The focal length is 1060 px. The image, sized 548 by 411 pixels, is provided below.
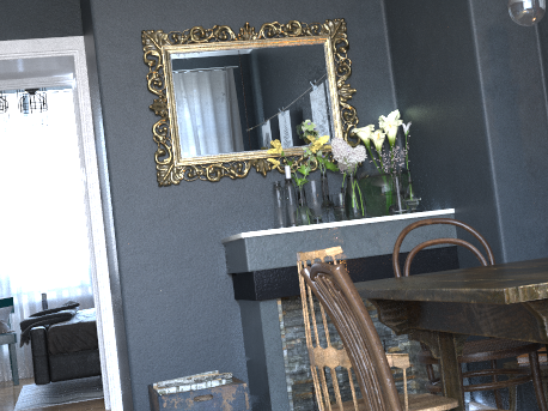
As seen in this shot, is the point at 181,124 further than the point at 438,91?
Yes

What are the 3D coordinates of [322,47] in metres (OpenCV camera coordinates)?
(0.25, -0.81, 5.41)

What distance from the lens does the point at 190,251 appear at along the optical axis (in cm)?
522

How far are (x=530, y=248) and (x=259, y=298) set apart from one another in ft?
3.92

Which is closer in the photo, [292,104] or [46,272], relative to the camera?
[292,104]

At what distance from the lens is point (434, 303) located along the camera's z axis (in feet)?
10.4

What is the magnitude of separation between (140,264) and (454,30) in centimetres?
186

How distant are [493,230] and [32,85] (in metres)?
3.84

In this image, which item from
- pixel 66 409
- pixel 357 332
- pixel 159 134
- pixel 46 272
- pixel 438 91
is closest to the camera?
pixel 357 332

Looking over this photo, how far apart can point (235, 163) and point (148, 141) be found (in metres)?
0.43

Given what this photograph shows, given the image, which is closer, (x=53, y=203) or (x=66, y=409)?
(x=66, y=409)

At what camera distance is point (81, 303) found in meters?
10.7

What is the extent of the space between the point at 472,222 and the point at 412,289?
2130 mm

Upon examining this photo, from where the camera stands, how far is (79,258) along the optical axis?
10676mm

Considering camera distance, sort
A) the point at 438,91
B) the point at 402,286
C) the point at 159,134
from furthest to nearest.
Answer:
the point at 159,134 > the point at 438,91 > the point at 402,286

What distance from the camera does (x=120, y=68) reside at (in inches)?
206

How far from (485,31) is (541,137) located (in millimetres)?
508

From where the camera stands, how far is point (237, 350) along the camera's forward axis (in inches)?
206

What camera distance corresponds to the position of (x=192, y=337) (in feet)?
17.0

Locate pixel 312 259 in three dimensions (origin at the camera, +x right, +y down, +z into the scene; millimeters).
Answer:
(112, 153, 3031)

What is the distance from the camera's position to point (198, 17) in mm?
5314

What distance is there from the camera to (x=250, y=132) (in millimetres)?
5302

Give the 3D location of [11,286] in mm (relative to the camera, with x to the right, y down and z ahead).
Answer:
(-2547, 788, 10567)
